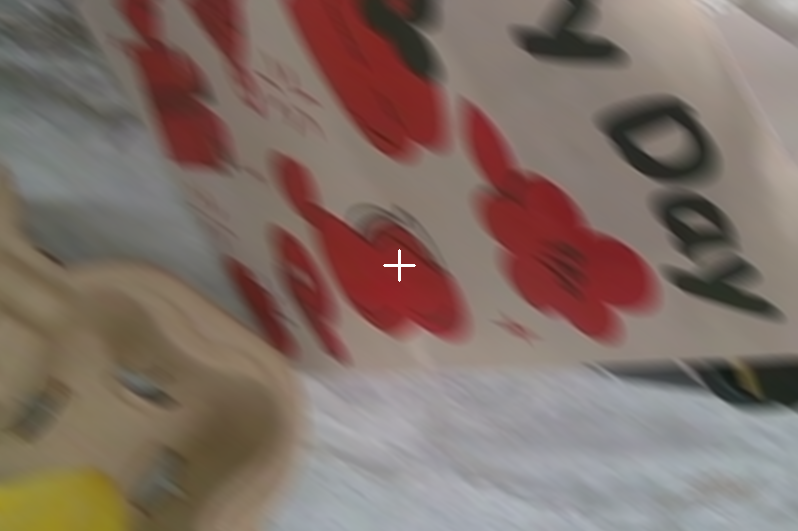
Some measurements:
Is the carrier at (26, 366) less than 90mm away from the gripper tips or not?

Nope

